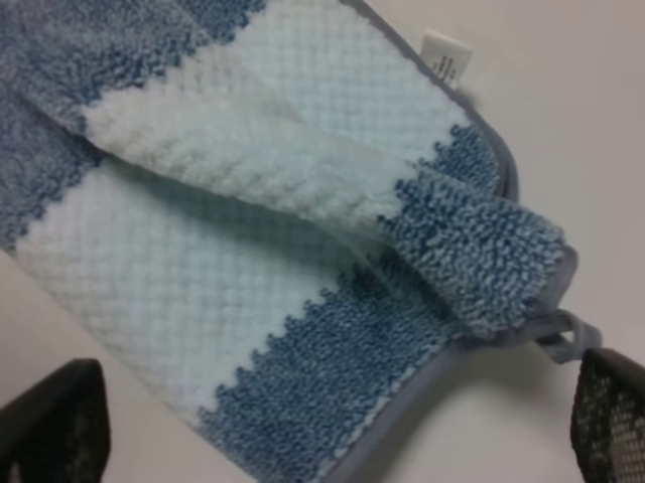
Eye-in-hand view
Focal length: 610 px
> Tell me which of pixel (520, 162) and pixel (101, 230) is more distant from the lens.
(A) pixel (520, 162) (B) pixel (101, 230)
(A) pixel (520, 162)
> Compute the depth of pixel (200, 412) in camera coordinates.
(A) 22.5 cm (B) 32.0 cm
(A) 22.5 cm
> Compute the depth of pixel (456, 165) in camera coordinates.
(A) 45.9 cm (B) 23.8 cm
(B) 23.8 cm
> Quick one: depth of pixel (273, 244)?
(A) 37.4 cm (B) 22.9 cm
(B) 22.9 cm
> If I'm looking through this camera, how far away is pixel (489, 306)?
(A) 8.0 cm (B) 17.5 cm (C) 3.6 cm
(B) 17.5 cm
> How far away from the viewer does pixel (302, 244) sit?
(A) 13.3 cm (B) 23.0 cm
(B) 23.0 cm
